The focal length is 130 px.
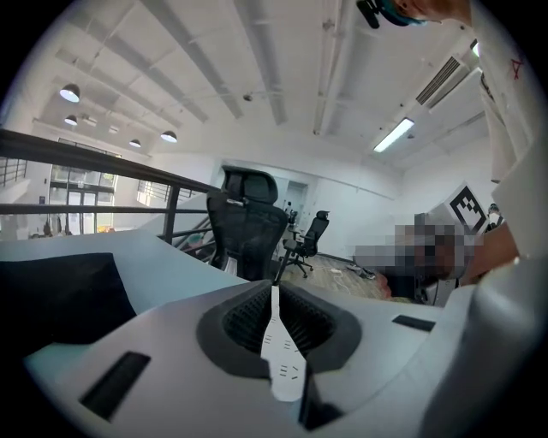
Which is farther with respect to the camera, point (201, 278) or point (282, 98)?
point (282, 98)

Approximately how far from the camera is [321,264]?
108.10 inches

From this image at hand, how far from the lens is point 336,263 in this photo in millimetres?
3053

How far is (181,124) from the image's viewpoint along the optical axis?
3.979 m

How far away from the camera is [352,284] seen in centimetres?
200.8

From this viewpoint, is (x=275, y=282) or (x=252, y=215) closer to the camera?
(x=252, y=215)

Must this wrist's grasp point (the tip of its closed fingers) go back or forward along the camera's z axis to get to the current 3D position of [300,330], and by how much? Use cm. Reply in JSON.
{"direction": "back", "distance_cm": 3.8}

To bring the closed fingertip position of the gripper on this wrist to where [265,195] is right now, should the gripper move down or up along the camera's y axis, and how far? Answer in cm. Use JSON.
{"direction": "up", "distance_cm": 16.0}

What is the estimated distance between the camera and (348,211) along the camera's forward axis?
3.303 metres

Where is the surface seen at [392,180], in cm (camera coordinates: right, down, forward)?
(347.3, -106.3, 300.2)

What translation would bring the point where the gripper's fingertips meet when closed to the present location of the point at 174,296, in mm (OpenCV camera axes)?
(-209, 105, 81)

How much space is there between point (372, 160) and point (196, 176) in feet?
19.058

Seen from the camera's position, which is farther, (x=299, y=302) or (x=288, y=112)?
(x=288, y=112)

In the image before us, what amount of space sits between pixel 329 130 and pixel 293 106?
122.2 centimetres

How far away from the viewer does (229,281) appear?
0.309 metres

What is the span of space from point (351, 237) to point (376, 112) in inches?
123.59

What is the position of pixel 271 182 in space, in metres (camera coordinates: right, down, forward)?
(-0.025, -0.167, 0.621)

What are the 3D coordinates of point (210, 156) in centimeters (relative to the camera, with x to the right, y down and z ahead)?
(-231.7, -212.7, 400.3)

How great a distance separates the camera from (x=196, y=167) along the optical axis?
13.425 feet

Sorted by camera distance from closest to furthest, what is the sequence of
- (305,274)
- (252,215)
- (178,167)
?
(252,215) → (305,274) → (178,167)

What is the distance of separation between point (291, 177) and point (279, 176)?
1.472 feet

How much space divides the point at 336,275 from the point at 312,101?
388.8 cm

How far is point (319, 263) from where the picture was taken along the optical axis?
9.314ft

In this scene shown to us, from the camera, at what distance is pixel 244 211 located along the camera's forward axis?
65.3 centimetres

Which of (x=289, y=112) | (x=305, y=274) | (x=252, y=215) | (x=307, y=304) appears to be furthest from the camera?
(x=289, y=112)

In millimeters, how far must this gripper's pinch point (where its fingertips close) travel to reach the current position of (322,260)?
3338

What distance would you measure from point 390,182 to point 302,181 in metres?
2.791
